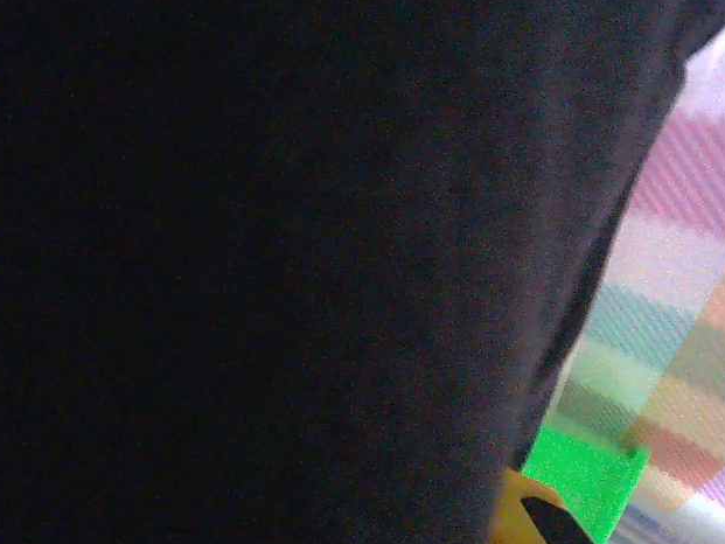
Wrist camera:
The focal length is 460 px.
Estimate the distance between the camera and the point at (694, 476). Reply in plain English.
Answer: Approximately 53.6 centimetres.
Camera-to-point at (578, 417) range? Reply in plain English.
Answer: It's 59.3 centimetres away.
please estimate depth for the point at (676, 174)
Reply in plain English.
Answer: 34.4 centimetres, roughly.
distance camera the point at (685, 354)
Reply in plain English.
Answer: Roughly 43.6 centimetres from the viewpoint.
